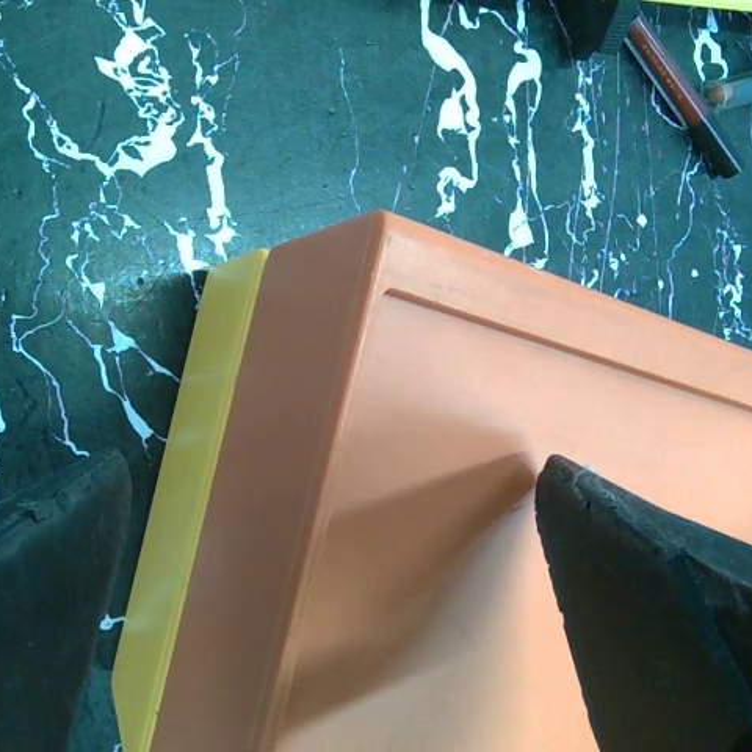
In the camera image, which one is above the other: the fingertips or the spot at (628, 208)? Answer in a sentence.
In the camera image, the spot at (628, 208) is above the fingertips.

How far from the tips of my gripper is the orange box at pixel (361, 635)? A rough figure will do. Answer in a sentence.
The separation between the fingertips and the orange box at pixel (361, 635) measures 4 centimetres.

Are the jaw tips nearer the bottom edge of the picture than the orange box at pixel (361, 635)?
No.

